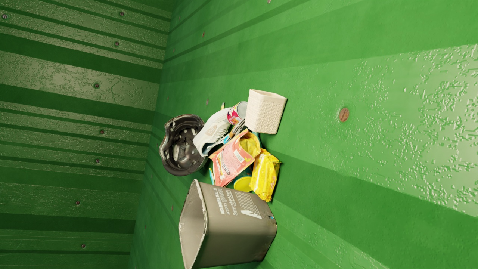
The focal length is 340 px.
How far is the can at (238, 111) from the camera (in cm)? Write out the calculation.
Endpoints: (226, 117), (247, 103)
True size ≈ 8.5 cm
Size in pixels = √((247 − 226)² + (117 − 103)²) = 25 px
Distance = focal length × true size ÷ size in pixels = 340 × 8.5 ÷ 25 = 115.6 cm
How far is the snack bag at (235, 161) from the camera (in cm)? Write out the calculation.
Endpoints: (213, 175), (258, 139)
True size ≈ 17.7 cm
Size in pixels = √((258 − 213)² + (175 − 139)²) = 58 px
Distance = focal length × true size ÷ size in pixels = 340 × 17.7 ÷ 58 = 103.8 cm
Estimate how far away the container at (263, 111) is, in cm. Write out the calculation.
Endpoints: (268, 91), (261, 133)
True size ≈ 12.2 cm
Size in pixels = √((268 − 261)² + (133 − 91)²) = 43 px
Distance = focal length × true size ÷ size in pixels = 340 × 12.2 ÷ 43 = 96.5 cm
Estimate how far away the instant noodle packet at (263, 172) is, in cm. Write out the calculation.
Endpoints: (269, 153), (259, 197)
True size ≈ 13.1 cm
Size in pixels = √((269 − 259)² + (197 − 153)²) = 45 px
Distance = focal length × true size ÷ size in pixels = 340 × 13.1 ÷ 45 = 99.0 cm
